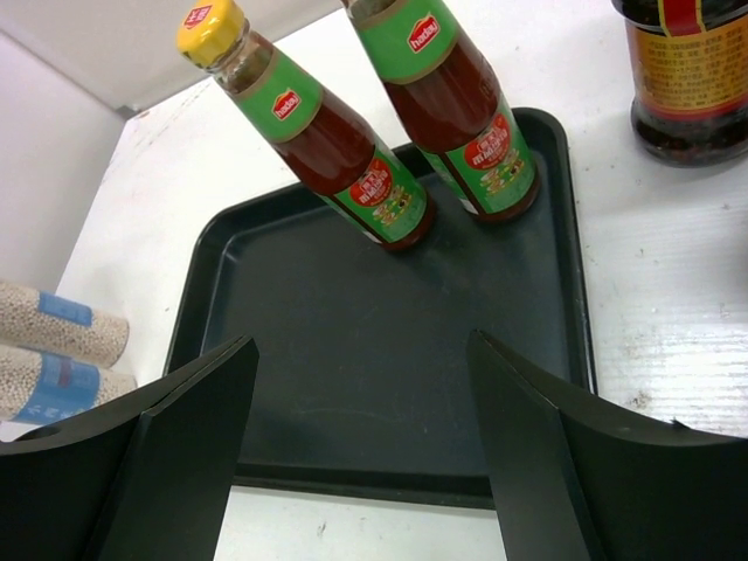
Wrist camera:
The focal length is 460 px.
What's the sideways correction so the jaws line up with the jar at <686, 43>?
right 0.130 m
Is the tray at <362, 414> positioned less than 0.4 m from the arm's fingertips? Write 1 for yes and 0 for no.
1
what's the forward distance to the jar at <686, 43> from the fingertips along the tool axis
0.108 m
